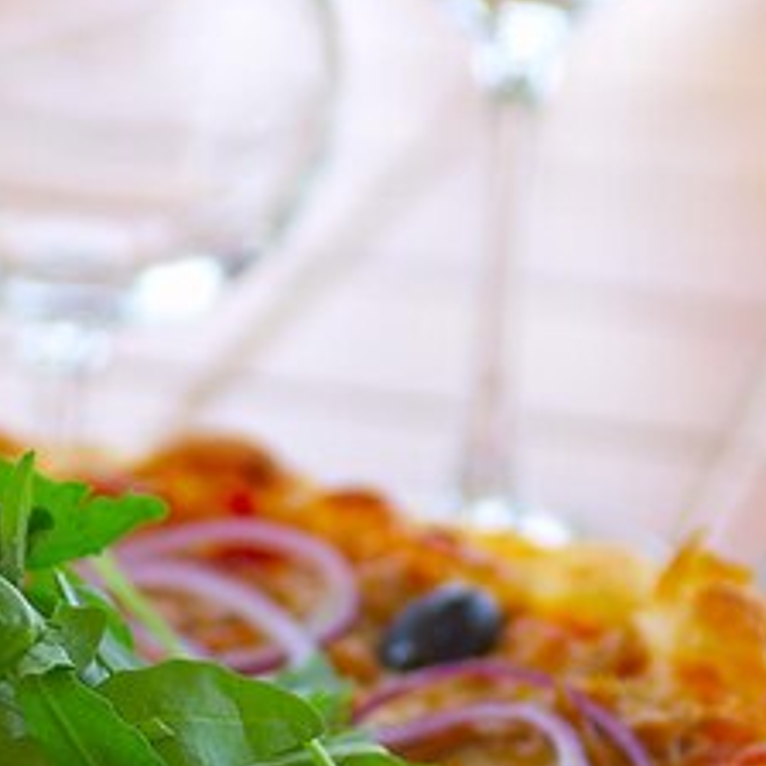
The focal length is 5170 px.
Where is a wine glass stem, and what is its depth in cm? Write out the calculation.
Position in the image: (497, 316)
Opposite edges: (487, 524), (514, 90)
Apparent span = √((514 - 487)² + (524 - 90)²) = 435 px
True span ≈ 8.1 cm
Depth = focal length × true span / apparent span = 5170 × 8.1 / 435 = 96.3 cm
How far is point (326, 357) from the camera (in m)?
1.089
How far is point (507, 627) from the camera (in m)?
0.818
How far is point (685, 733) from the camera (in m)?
0.779
